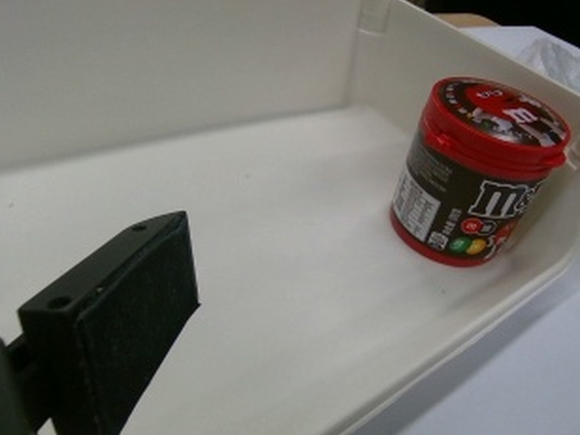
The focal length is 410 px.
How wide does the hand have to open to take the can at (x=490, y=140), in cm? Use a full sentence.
For the can at (x=490, y=140), the width is 6.0 cm.

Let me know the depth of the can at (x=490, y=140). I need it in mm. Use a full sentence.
Along the camera's viewing axis, the can at (x=490, y=140) is 162 mm out.

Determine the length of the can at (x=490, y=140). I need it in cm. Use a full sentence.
The maximum extent of the can at (x=490, y=140) is roughly 9.1 cm.

